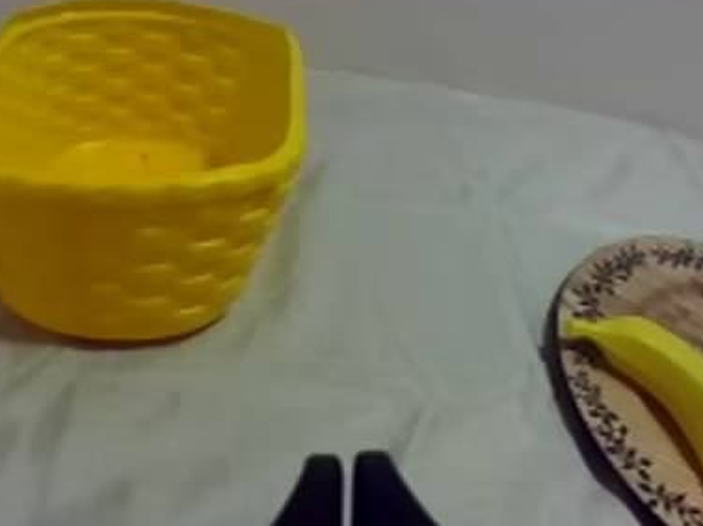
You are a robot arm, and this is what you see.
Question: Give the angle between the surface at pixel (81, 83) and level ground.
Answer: 83 deg

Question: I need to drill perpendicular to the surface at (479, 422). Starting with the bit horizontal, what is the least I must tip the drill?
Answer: 90 deg

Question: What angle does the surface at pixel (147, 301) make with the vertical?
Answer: 8 deg

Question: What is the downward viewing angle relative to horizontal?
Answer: 38 deg

